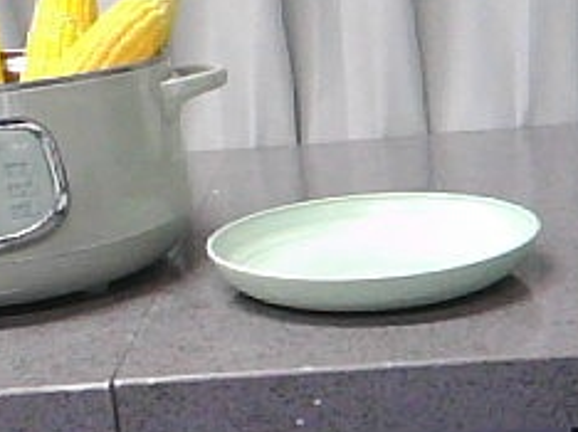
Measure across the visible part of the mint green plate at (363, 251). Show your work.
Real size ~ 18.8 cm
Edges: (208, 251), (527, 251)
Size in the image = 527 - 208 = 319 px
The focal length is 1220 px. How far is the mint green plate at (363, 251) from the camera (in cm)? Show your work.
Distance = focal length * real size / size in the image = 1220 * 18.8 / 319 = 71.9 cm
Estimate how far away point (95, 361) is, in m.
0.634
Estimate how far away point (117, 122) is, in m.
0.711
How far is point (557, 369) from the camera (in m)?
0.590
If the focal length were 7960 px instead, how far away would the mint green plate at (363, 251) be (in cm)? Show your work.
Distance = focal length * real size / size in the image = 7960 * 18.8 / 319 = 469.1 cm
